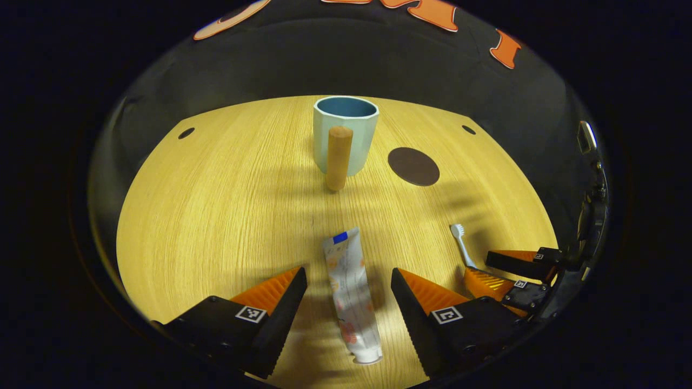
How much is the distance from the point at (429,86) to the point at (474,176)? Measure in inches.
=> 12.9 in
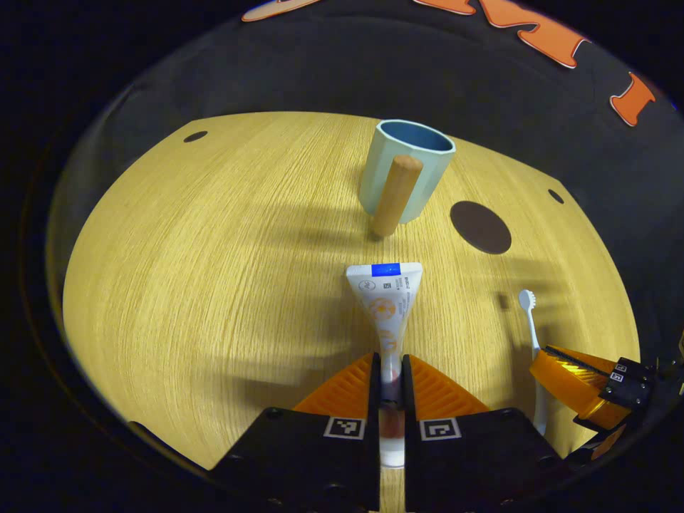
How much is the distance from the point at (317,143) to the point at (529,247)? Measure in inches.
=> 14.1 in
